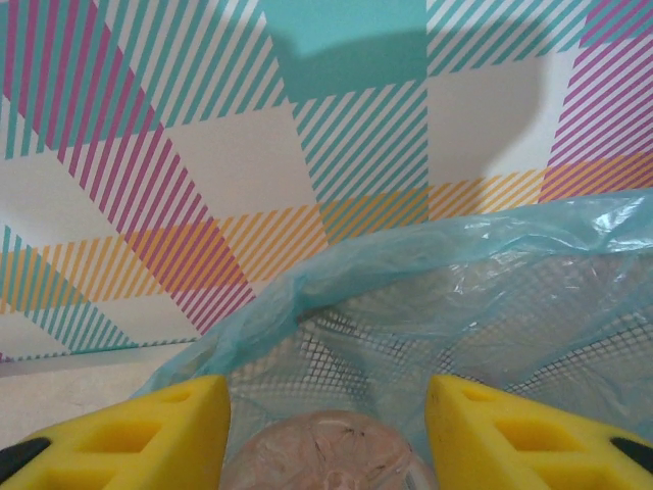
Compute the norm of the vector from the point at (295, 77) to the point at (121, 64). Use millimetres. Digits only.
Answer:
103
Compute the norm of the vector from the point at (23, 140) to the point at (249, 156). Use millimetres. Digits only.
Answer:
155
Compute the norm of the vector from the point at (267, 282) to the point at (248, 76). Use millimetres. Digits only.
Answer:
207
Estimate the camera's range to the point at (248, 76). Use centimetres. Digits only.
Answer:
24.3
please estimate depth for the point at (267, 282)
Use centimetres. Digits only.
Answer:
39.6
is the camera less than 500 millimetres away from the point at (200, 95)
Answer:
yes
